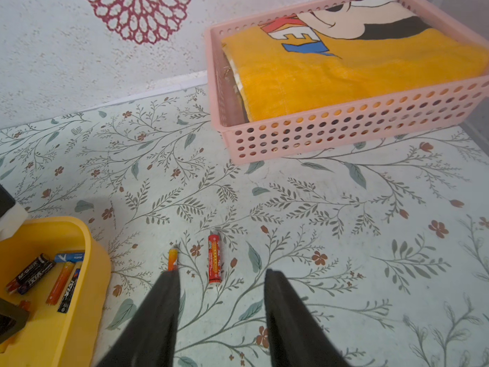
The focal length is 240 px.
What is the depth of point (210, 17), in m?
0.432
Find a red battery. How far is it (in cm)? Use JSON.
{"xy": [213, 241], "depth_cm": 27.4}
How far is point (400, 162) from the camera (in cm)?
30.3
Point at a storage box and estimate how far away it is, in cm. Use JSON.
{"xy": [439, 105], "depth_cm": 28.4}
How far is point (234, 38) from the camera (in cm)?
37.1
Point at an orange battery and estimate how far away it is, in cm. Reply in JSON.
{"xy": [67, 270], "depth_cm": 28.9}
